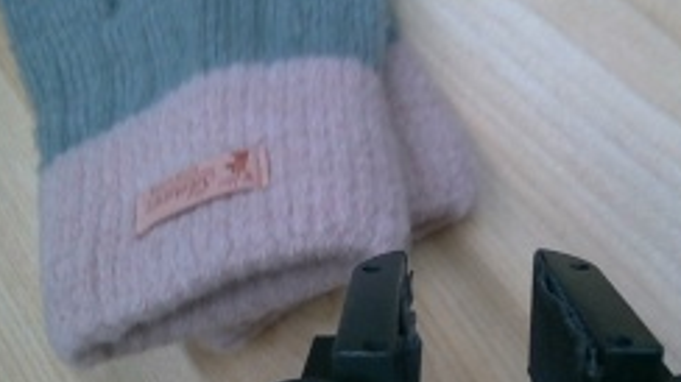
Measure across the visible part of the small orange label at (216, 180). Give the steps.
True span ≈ 3.1 cm
Edge pixels: (134, 213), (267, 161)
Span in the image = sqrt((267 - 134)^2 + (213 - 161)^2) = 143 px
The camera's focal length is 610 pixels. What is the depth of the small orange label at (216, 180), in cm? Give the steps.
Depth = focal length * true span / span in the image = 610 * 3.1 / 143 = 13.2 cm
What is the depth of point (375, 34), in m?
0.165
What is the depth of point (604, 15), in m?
0.168
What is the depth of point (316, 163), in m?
0.131
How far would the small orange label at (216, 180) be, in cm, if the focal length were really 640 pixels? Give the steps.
Depth = focal length * true span / span in the image = 640 * 3.1 / 143 = 13.9 cm
